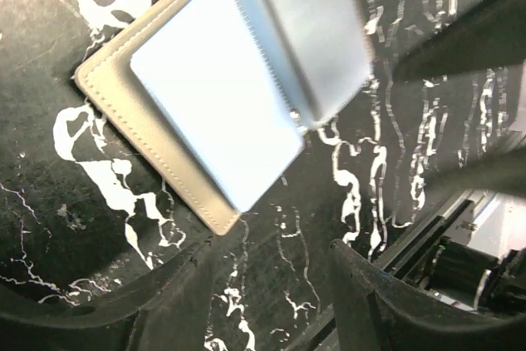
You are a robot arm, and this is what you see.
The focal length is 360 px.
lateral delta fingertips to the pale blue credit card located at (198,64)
Left: 3.0 cm
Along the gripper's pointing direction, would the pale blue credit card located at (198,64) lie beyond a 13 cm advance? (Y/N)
N
